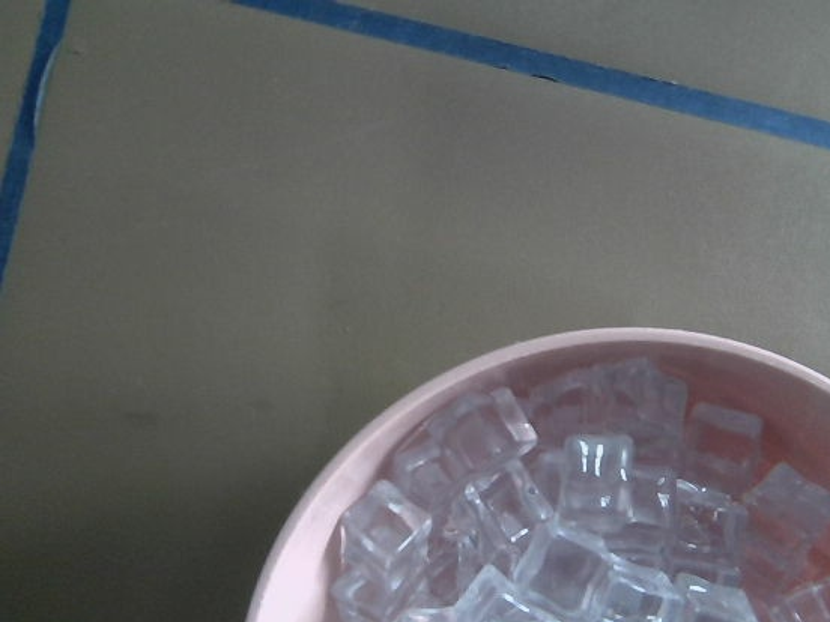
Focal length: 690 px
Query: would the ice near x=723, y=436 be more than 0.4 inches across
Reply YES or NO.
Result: YES.
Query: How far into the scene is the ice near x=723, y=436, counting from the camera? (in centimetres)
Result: About 22.2 centimetres from the camera.
